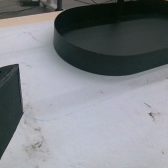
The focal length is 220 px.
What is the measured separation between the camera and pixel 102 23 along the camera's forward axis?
1.248ft

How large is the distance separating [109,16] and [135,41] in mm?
80

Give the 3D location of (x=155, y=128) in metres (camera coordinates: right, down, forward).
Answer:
(0.069, 0.043, 0.213)

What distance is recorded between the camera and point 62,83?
0.251 meters

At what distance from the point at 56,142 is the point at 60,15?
0.204m

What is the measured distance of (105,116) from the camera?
21.9 centimetres

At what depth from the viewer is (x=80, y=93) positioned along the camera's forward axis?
9.47 inches

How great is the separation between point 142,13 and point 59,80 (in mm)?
263

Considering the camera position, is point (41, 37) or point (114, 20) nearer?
point (41, 37)

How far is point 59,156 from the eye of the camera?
0.591 ft

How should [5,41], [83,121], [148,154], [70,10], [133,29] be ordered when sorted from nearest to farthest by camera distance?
[148,154], [83,121], [5,41], [70,10], [133,29]

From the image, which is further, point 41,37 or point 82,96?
point 41,37

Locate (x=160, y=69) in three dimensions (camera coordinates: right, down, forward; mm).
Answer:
(103, -20, 293)

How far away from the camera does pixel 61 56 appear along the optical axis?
0.945 ft

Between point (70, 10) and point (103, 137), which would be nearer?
point (103, 137)

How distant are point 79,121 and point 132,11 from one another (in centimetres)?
28.7

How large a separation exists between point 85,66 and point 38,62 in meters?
0.061

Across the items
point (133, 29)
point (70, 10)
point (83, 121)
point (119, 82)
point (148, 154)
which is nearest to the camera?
point (148, 154)

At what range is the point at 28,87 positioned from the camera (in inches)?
9.44

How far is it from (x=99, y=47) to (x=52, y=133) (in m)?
0.165

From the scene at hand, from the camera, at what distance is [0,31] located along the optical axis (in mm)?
332

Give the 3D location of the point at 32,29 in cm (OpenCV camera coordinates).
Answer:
(-8.4, -8.9, 34.8)

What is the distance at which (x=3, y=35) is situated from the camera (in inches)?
12.74
